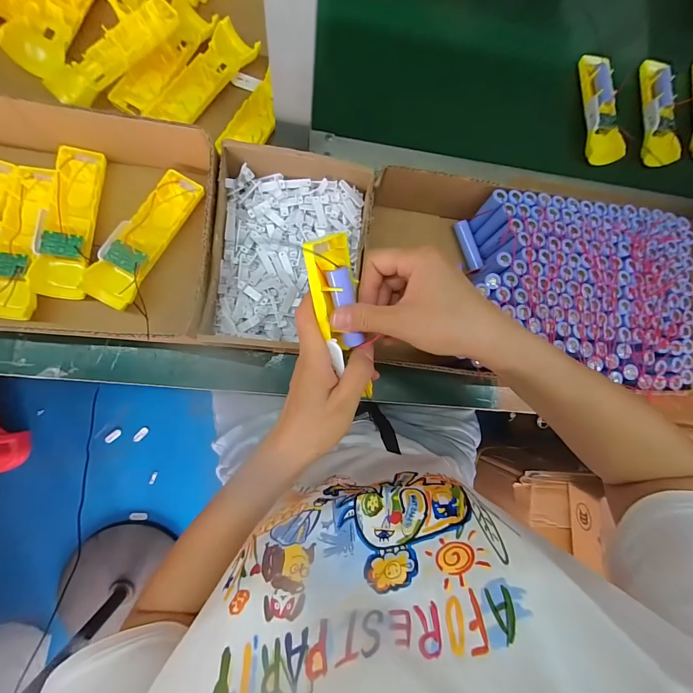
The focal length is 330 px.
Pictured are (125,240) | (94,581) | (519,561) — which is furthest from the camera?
(94,581)

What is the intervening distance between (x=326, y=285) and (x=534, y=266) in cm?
27.0

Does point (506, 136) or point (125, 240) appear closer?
point (125, 240)

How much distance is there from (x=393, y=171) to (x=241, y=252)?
0.647 ft

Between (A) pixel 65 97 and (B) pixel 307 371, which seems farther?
(A) pixel 65 97

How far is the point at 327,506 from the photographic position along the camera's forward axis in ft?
0.848

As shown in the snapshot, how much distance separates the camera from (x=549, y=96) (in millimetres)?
586

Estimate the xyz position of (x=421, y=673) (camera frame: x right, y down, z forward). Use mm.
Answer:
(37, 161, 164)

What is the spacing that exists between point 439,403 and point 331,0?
2.576 feet

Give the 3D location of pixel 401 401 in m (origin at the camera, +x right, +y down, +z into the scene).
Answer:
(0.073, 0.074, 0.446)

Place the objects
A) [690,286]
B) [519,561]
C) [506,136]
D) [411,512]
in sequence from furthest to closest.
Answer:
[506,136], [690,286], [411,512], [519,561]

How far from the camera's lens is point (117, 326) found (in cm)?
37.5

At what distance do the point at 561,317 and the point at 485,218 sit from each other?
151 mm

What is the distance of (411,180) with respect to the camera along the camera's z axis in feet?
1.267

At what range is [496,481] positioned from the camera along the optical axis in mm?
796

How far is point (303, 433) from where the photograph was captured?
0.267m

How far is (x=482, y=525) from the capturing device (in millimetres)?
234

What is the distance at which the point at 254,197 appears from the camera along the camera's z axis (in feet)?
1.296

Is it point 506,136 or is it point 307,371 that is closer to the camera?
point 307,371

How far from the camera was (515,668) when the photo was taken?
16.1 centimetres

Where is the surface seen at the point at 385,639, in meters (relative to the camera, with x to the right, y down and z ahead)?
(0.021, 0.159, 0.181)

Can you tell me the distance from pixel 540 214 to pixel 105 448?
1.248 meters

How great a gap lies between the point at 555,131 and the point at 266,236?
22.35 inches
